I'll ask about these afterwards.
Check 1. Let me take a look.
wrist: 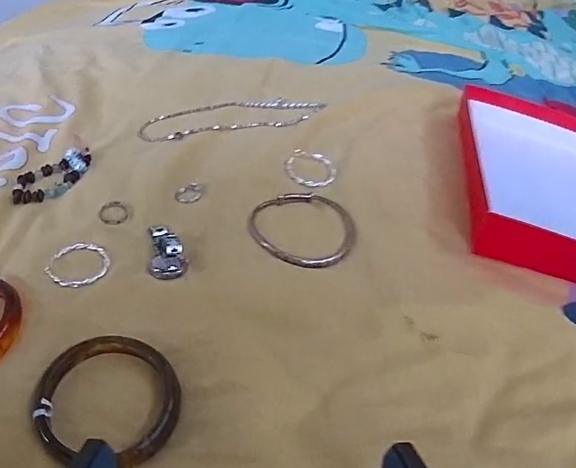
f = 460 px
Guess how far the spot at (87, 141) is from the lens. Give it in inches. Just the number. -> 15.6
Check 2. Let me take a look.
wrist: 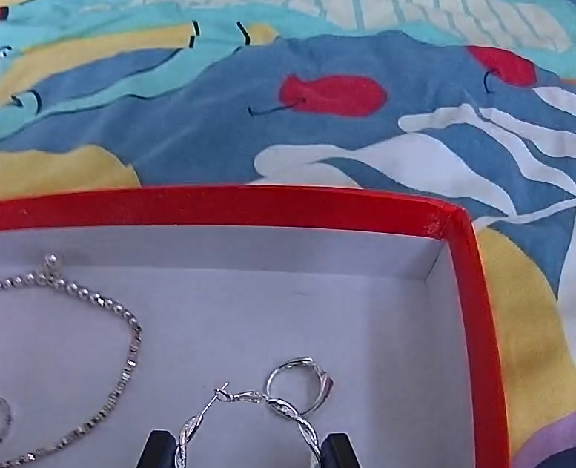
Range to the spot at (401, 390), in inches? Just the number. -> 5.1
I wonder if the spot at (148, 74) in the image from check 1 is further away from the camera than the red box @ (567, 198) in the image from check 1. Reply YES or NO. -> YES
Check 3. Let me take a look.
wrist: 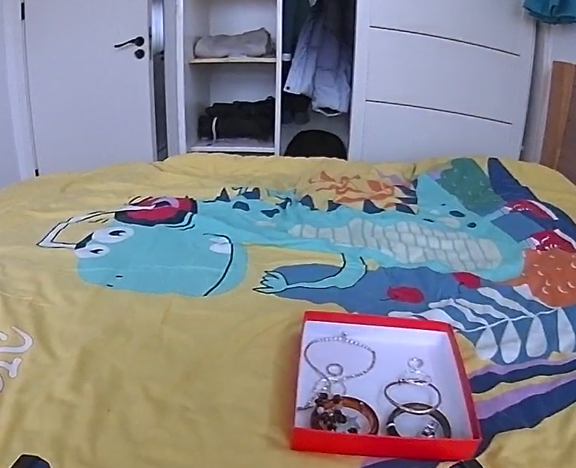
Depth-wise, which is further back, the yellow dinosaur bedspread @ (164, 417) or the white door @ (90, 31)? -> white door
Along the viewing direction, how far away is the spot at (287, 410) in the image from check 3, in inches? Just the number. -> 19.2
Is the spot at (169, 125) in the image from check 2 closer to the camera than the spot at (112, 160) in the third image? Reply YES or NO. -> YES
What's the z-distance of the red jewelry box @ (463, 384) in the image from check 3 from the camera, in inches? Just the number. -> 19.9
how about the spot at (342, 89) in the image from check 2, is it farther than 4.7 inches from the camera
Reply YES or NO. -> YES
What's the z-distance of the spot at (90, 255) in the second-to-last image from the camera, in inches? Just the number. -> 6.3
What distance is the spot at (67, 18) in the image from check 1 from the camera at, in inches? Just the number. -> 31.0
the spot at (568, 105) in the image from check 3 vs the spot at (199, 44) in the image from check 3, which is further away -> spot at (199, 44) in the image from check 3
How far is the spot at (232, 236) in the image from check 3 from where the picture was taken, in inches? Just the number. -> 36.4
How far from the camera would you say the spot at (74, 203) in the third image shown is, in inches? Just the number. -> 44.5
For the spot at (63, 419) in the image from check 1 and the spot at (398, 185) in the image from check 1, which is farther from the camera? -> spot at (398, 185) in the image from check 1
